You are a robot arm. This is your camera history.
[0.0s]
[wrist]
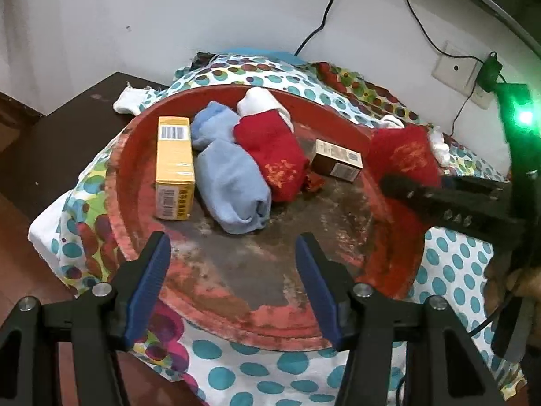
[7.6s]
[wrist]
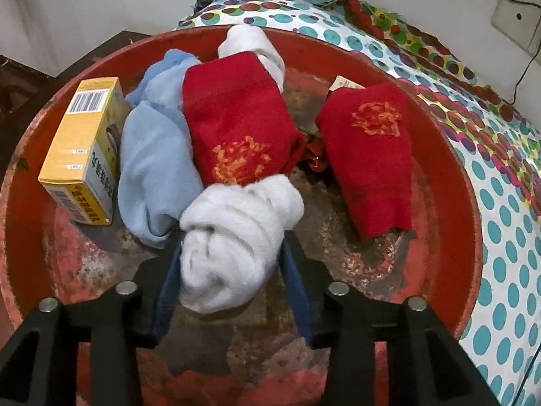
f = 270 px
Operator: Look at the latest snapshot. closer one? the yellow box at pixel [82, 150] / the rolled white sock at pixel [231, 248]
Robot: the rolled white sock
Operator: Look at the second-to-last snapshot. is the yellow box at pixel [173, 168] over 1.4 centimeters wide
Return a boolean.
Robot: true
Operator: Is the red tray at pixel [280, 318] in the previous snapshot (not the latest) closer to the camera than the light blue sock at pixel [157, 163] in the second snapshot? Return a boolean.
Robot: false
